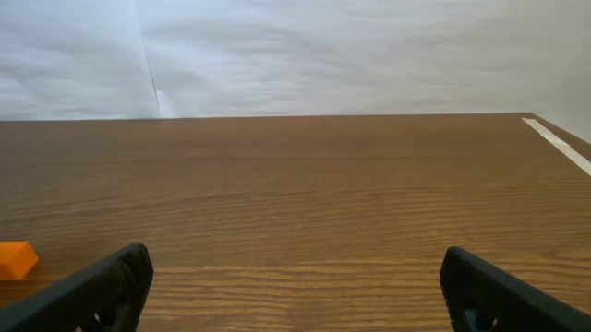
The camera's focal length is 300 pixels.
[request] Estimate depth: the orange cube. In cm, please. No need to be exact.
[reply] 29 centimeters
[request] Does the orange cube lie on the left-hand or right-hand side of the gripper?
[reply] left
